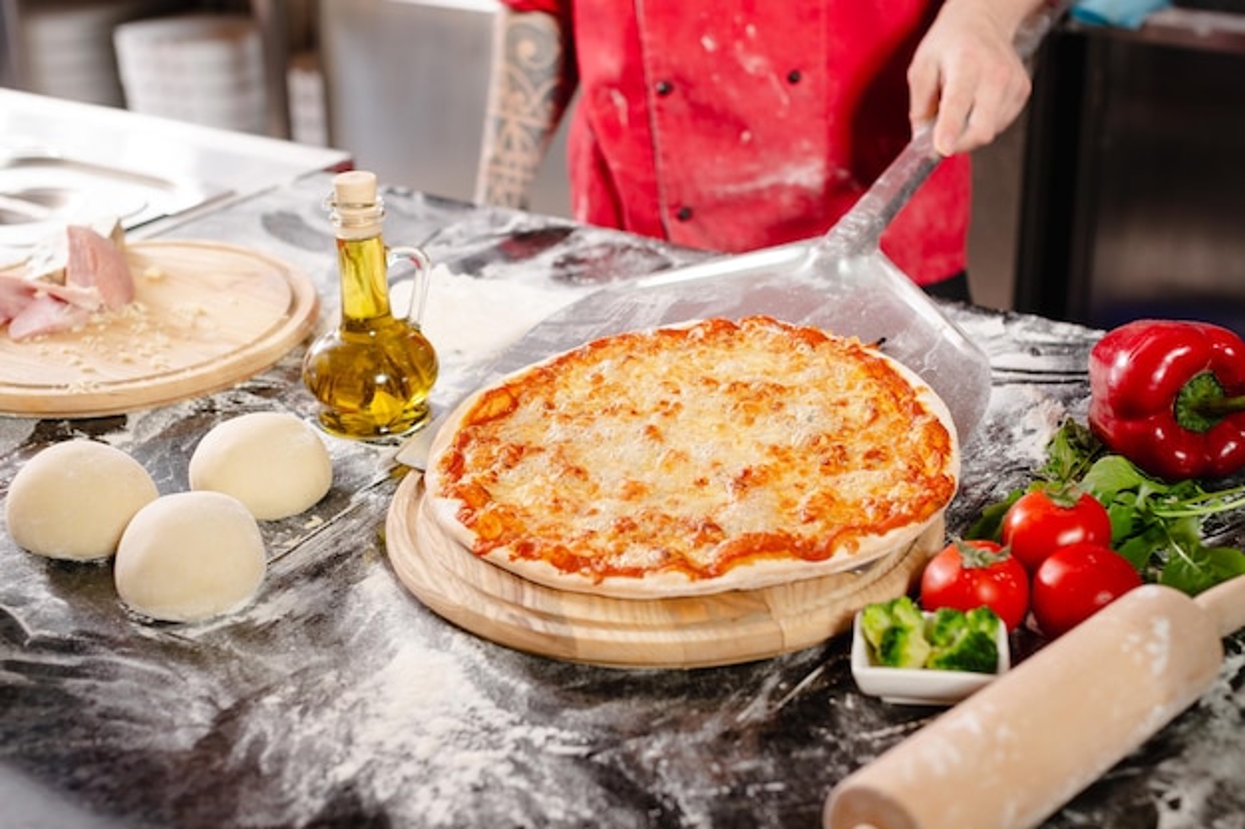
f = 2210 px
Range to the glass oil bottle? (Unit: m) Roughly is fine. 1.4 m.
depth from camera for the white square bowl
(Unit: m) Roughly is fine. 1.1 m.
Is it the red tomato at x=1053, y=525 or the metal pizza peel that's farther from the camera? The metal pizza peel.
